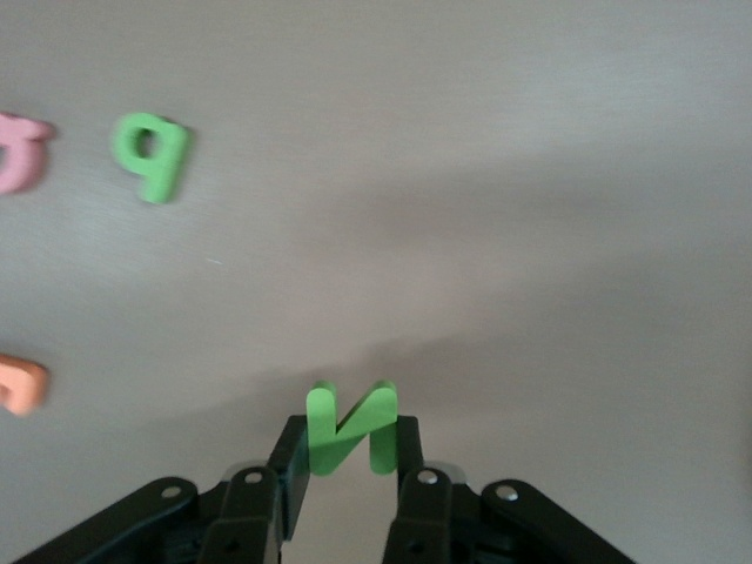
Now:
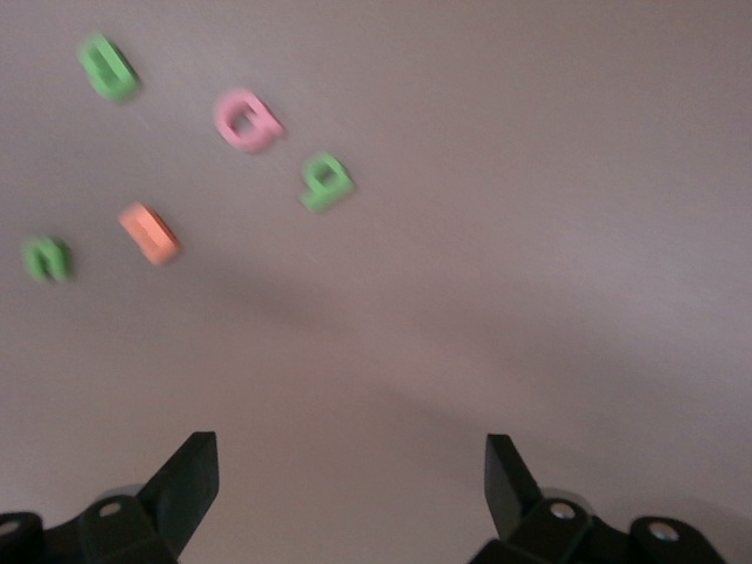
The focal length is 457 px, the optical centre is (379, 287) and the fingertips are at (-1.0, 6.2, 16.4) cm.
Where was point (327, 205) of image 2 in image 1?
[173, 179]
